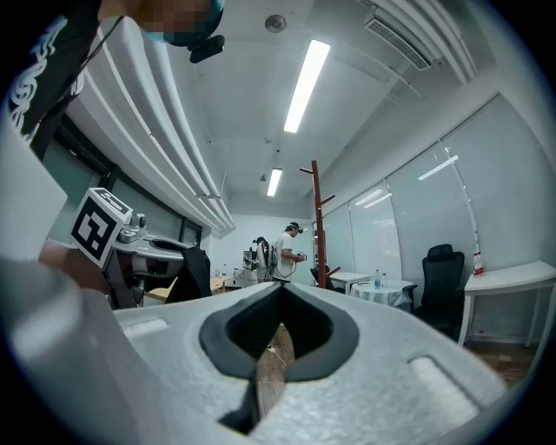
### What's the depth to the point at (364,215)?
Around 2426 mm

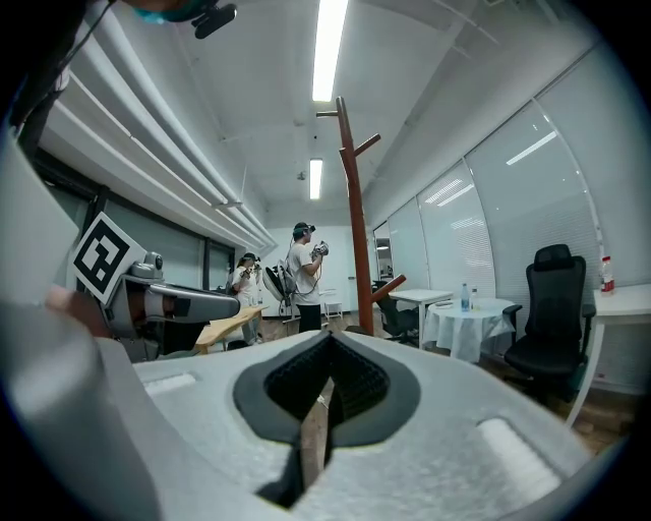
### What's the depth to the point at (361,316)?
Around 337 mm

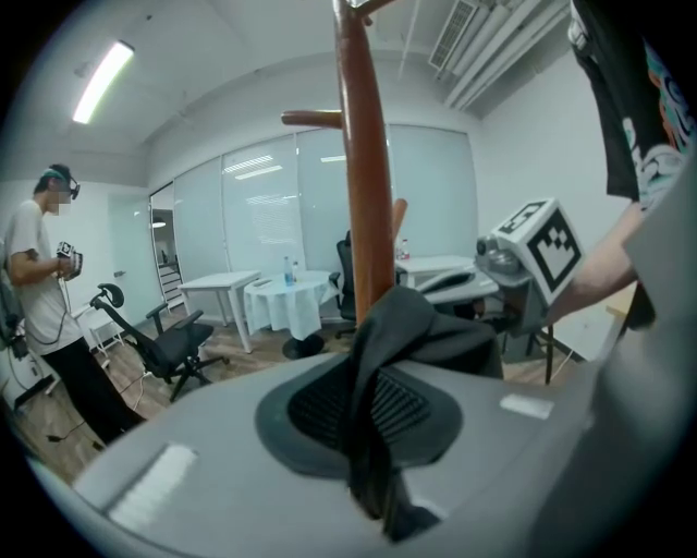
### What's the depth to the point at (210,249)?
Around 1886 mm

